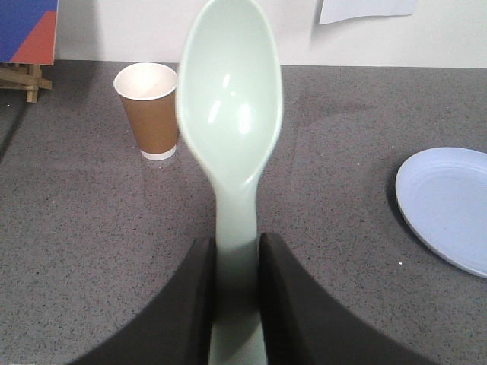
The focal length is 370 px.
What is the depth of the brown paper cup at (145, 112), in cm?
56.1
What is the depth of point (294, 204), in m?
0.54
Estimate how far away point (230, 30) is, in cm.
14.9
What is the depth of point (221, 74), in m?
0.15
